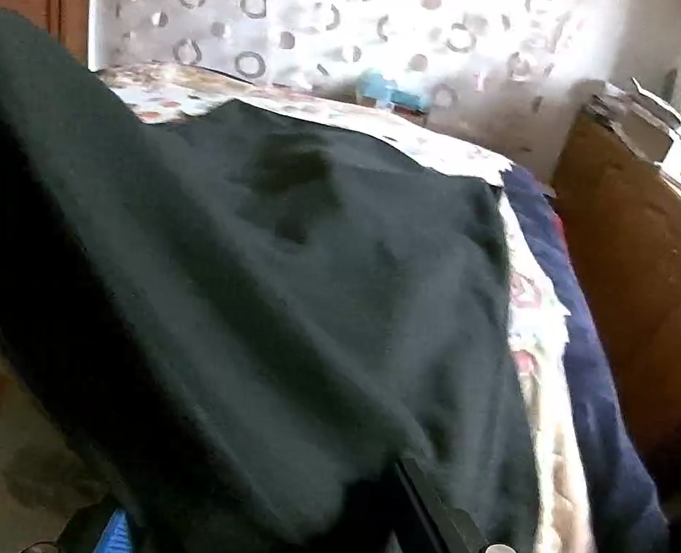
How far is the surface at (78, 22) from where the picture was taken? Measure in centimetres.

172.7

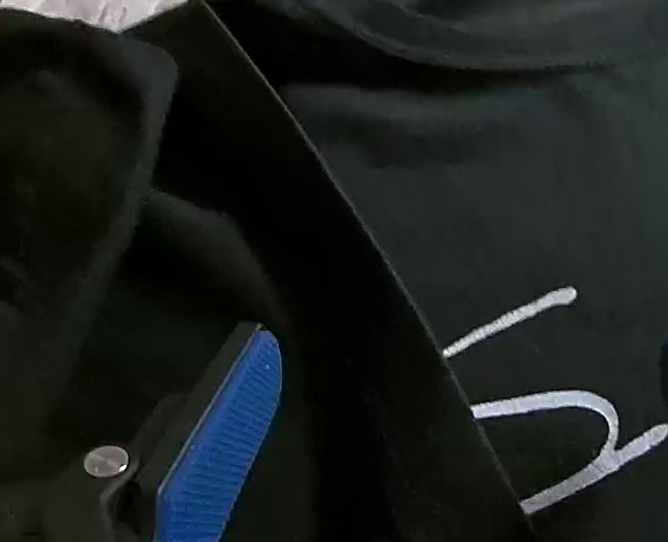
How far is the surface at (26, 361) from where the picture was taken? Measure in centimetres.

13.7

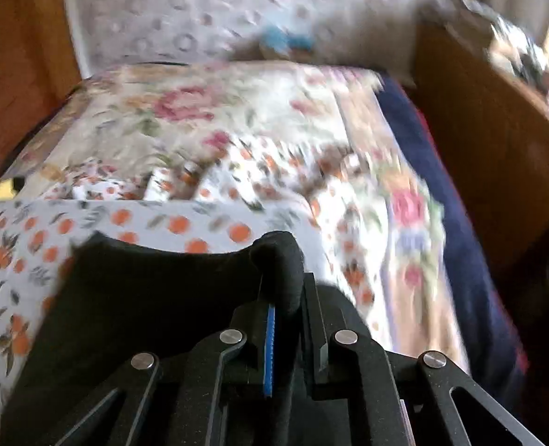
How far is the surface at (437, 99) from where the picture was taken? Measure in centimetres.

130.6

